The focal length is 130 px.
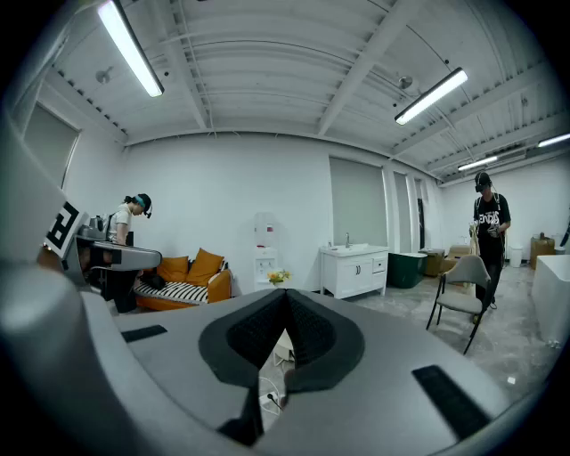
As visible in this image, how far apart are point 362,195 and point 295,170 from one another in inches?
59.14

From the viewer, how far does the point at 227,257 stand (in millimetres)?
1868

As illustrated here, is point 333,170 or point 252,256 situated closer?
point 252,256

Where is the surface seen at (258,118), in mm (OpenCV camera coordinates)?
(-453, -1749, 1898)

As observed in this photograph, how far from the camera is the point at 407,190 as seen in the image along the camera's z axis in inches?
113.20

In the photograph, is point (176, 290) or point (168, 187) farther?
point (168, 187)

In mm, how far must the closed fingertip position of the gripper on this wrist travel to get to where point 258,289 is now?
1720

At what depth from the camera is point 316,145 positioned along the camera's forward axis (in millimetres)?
2255

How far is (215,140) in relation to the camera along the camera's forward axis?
1.956m

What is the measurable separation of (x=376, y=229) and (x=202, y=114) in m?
3.777

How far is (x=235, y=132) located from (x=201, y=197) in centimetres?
125.3

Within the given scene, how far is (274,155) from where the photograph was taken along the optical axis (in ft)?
6.893

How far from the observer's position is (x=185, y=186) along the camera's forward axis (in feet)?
5.984

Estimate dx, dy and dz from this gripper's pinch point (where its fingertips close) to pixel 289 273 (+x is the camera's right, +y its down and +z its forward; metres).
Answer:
(0.031, 0.355, 0.943)

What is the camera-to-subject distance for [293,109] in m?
1.744

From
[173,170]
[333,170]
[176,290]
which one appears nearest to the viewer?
[176,290]

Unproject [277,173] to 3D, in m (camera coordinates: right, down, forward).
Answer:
(-0.137, -0.798, 2.083)

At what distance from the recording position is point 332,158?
96.99 inches

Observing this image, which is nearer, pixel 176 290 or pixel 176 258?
pixel 176 290

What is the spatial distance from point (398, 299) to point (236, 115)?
12.714 ft

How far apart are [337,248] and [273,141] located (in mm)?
2112

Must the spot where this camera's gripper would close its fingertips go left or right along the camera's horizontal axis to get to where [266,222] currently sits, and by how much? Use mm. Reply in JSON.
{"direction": "left", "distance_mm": 244}

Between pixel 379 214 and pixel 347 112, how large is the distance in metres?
2.089

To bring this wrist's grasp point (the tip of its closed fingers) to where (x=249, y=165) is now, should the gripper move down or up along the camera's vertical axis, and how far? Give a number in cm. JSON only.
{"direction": "up", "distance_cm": 97.6}

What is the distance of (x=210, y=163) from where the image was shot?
1.917m

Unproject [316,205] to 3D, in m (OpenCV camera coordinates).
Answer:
(0.497, -0.291, 2.156)

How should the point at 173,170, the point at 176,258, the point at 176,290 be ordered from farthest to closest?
the point at 173,170 > the point at 176,258 > the point at 176,290
